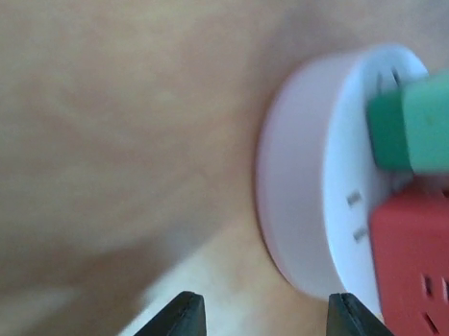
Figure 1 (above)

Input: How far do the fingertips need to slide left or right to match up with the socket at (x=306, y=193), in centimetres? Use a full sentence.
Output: Seen from the wrist camera, the socket at (x=306, y=193) is offset from the fingertips by 1.1 cm right.
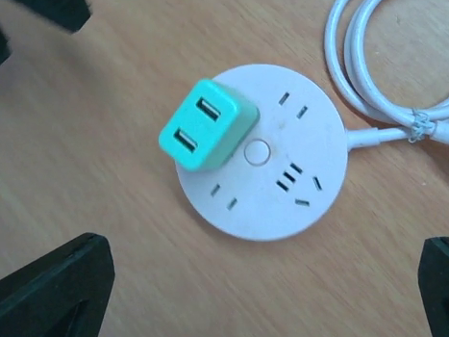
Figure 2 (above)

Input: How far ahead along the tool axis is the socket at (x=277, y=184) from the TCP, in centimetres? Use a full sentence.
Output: Along the tool axis, the socket at (x=277, y=184) sits beyond the tool tip by 10.4 cm.
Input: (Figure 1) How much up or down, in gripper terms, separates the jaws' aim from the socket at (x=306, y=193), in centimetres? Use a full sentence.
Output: In the tool frame, the socket at (x=306, y=193)'s up/down displacement from the approach line is 1.9 cm up.
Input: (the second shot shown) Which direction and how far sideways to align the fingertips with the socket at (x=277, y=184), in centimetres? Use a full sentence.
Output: The sideways correction needed to align the end effector with the socket at (x=277, y=184) is 0.5 cm right.
